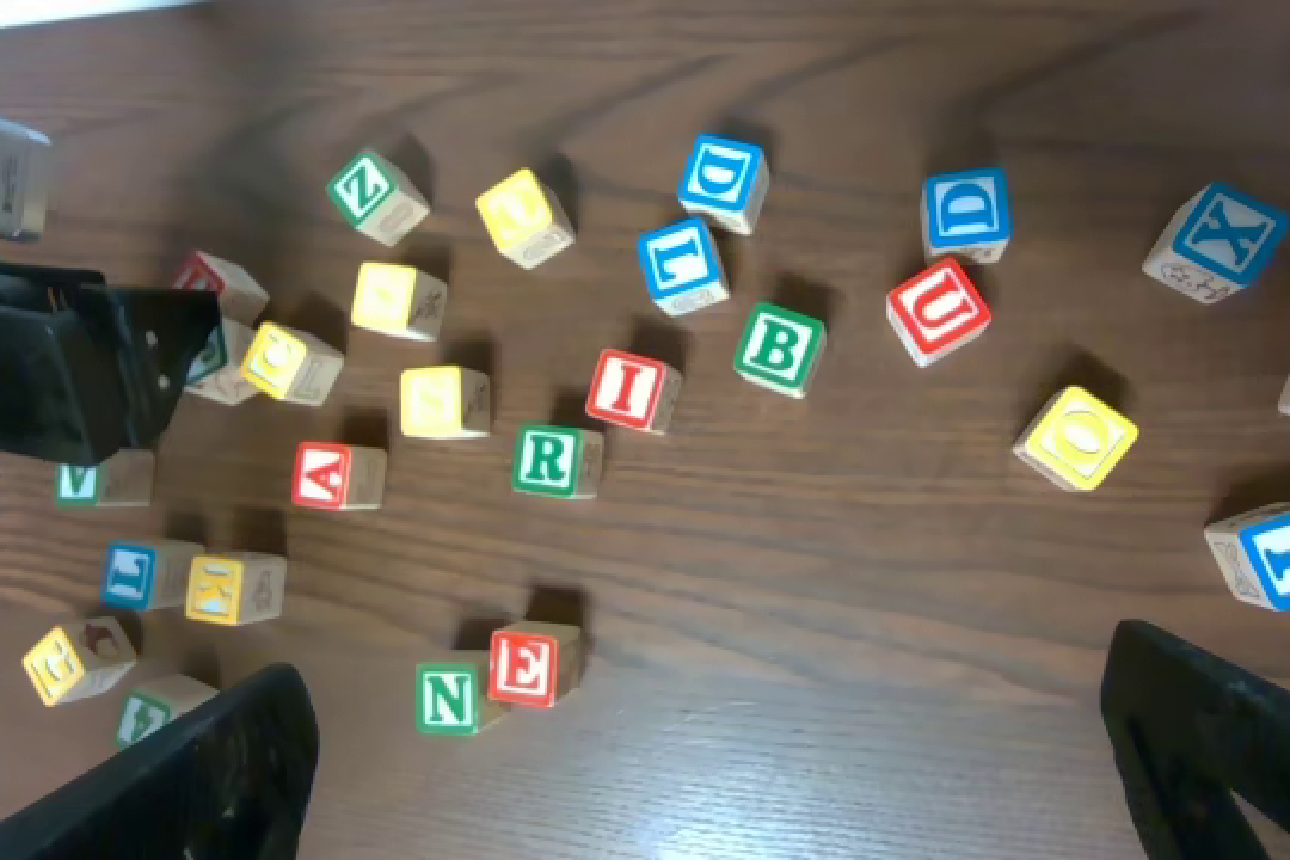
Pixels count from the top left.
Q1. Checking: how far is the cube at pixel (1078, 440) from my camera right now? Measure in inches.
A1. ~11.3 in

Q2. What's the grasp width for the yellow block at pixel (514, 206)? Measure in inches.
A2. ~1.2 in

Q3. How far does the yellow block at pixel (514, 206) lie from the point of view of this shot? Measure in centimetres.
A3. ~35.1 cm

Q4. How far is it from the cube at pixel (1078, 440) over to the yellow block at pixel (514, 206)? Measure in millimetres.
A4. ~255 mm

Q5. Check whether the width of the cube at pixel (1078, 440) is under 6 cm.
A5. yes

